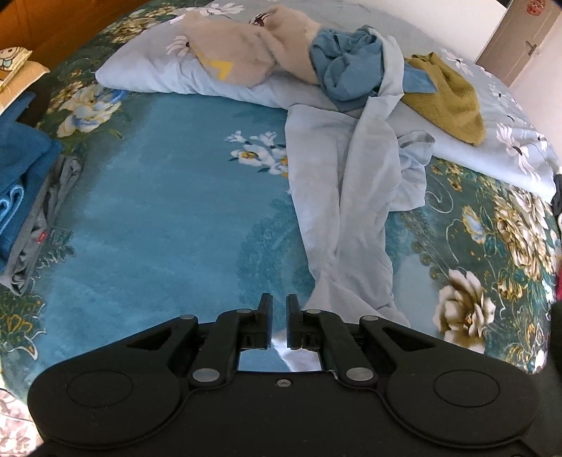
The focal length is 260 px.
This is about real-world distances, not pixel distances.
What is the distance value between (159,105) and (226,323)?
510 mm

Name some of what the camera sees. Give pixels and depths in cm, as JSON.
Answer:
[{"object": "pale blue garment", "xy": [348, 197], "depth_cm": 37.5}, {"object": "pale floral pillow", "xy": [148, 74], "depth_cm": 40.5}, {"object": "blue floral bedspread", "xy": [169, 211], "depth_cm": 34.6}]

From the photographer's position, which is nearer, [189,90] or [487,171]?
[189,90]

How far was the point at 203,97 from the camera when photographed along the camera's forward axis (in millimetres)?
462

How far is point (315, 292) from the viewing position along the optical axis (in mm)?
281

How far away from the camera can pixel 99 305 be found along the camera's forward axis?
0.27m

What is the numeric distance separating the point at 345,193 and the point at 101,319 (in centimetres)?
38.2

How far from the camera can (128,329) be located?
0.26 meters

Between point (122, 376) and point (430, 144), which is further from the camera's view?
point (430, 144)

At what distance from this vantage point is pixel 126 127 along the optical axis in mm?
401

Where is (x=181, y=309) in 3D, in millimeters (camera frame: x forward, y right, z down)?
(291, -126, 90)

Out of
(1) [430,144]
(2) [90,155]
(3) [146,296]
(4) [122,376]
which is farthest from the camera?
(1) [430,144]

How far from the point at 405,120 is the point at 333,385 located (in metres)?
0.55

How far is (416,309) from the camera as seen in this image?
0.34 m

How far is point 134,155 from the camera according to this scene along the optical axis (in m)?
0.38

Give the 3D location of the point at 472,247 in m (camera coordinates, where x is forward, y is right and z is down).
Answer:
(0.408, 0.357, 0.025)

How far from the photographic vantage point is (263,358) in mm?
281

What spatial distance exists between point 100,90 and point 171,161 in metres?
0.35
